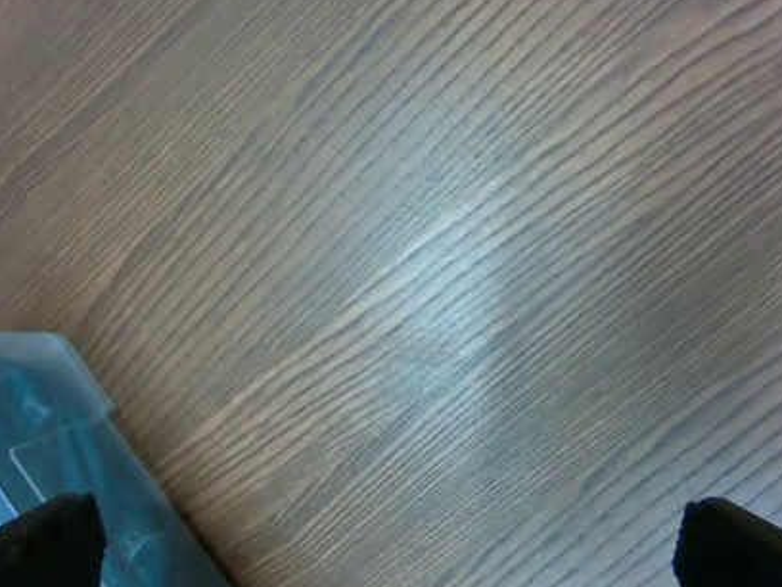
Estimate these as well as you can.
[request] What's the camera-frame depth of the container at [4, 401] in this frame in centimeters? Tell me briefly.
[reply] That's 34.5 centimetres.
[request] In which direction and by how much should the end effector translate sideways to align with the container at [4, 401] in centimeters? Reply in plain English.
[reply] 21.7 centimetres to the left to line up with the container at [4, 401].
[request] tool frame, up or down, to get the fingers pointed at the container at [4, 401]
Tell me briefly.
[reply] It's down.
